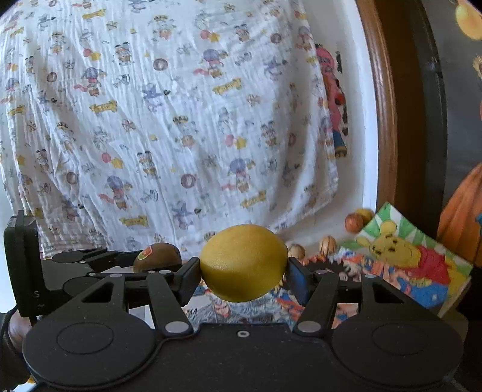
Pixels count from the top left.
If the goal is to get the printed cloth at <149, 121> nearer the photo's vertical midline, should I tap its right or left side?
Left
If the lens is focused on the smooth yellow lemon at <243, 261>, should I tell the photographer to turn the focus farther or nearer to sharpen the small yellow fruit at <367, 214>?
Farther
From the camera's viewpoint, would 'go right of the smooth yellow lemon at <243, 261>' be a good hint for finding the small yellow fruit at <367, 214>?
Yes
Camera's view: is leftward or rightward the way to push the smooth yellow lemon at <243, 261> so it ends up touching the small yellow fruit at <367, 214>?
Rightward
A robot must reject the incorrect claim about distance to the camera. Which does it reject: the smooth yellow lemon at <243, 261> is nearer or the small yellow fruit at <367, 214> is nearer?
The small yellow fruit is nearer
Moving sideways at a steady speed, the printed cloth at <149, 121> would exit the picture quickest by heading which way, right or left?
Left
